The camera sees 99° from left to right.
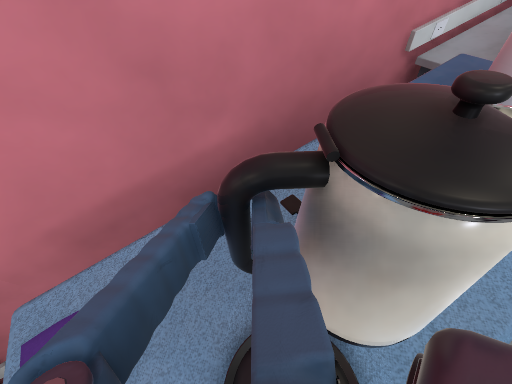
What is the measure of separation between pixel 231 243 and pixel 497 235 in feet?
0.51

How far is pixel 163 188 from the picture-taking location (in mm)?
701

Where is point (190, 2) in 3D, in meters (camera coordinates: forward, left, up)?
(0.440, 0.131, 0.378)

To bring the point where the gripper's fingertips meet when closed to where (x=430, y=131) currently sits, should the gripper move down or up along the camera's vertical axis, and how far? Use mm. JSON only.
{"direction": "up", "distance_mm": 39}

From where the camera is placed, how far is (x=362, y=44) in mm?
743

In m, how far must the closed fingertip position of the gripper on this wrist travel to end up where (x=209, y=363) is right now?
0.30

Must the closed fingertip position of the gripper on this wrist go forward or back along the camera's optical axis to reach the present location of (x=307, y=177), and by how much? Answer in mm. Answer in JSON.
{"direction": "back", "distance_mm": 62}

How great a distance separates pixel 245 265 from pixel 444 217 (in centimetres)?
16.4

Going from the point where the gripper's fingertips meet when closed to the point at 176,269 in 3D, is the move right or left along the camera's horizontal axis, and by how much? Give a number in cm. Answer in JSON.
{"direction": "left", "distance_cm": 4.5}

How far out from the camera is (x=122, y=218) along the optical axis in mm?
693

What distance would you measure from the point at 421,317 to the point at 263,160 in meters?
0.16

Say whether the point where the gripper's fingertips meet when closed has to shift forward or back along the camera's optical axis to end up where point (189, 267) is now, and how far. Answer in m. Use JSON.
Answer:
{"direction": "back", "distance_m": 0.050}

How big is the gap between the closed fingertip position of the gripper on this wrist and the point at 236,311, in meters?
0.26

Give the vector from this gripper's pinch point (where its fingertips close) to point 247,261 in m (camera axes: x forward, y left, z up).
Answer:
(0.019, 0.007, -0.059)

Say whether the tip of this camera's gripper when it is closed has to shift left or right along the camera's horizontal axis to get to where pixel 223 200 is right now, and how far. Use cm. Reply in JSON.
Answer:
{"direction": "left", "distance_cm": 2.1}

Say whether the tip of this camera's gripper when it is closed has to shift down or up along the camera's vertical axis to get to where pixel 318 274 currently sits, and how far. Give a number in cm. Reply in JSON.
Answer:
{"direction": "down", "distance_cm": 5.9}

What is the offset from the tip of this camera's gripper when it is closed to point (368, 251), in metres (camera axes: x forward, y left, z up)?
(-0.065, -0.066, -0.026)

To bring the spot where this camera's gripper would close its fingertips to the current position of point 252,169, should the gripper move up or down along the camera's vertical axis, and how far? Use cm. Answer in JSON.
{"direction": "up", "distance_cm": 2.2}

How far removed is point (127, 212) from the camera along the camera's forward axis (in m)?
0.69

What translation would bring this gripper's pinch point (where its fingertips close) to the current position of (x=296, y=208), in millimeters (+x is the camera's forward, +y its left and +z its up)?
(120, -58, -15)
